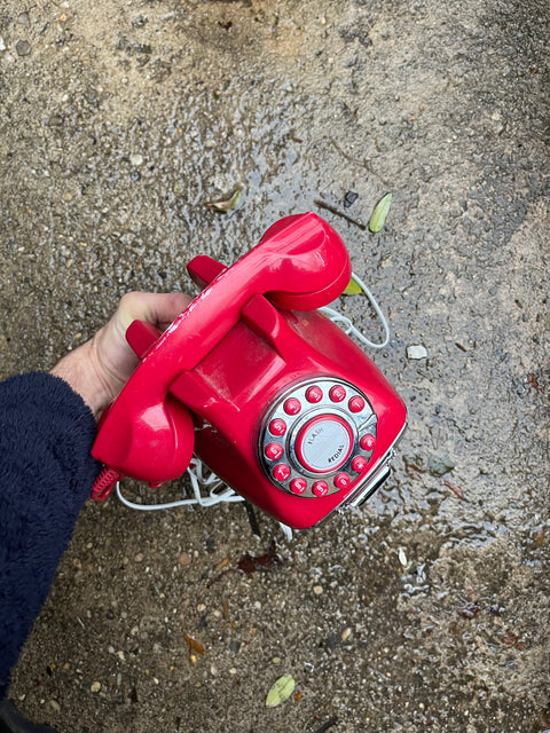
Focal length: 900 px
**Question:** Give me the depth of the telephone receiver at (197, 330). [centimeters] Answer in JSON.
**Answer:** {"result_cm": 54.7}

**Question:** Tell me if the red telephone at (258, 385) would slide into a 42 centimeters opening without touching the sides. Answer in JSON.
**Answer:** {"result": true}

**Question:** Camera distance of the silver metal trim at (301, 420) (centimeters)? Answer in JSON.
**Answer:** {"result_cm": 55.5}

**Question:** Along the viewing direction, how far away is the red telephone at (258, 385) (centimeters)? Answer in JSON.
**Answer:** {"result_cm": 56.2}

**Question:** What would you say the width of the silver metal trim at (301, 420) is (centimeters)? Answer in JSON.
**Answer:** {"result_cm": 7.9}

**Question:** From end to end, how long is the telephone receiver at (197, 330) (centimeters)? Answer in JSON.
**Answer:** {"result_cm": 22.5}

